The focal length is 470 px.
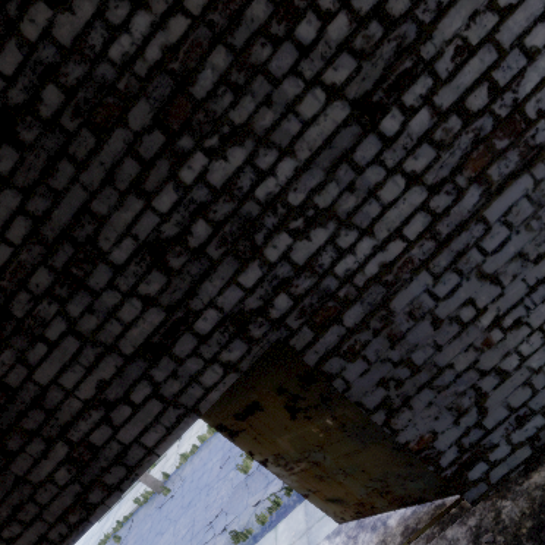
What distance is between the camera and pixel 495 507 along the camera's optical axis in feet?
20.0

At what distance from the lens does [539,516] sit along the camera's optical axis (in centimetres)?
552

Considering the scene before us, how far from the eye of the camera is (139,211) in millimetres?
5483

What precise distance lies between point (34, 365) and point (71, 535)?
2.63 meters

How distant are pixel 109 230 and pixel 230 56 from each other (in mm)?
2293

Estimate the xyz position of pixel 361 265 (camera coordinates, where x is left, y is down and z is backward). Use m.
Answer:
(-1.07, -0.05, -5.62)

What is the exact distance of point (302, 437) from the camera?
23.7ft

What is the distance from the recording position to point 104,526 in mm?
23190

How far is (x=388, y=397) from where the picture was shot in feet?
19.6

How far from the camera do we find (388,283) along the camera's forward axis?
566 centimetres

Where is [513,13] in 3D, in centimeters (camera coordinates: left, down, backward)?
(-250, -263, -508)

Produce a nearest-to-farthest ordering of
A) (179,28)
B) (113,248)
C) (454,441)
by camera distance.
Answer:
(179,28), (113,248), (454,441)

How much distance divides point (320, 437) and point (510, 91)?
5.22 m

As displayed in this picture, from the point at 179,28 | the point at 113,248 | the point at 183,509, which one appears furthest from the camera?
the point at 183,509

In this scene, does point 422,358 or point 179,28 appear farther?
point 422,358

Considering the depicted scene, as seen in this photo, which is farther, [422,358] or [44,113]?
[422,358]

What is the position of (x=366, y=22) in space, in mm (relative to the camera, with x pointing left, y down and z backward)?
(-983, -2519, -5095)

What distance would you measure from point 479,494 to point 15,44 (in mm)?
7889

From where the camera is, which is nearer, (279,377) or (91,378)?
(91,378)

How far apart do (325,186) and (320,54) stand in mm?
1320

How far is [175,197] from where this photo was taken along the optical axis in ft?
17.9

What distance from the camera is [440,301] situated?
5712 millimetres

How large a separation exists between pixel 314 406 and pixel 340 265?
7.63ft
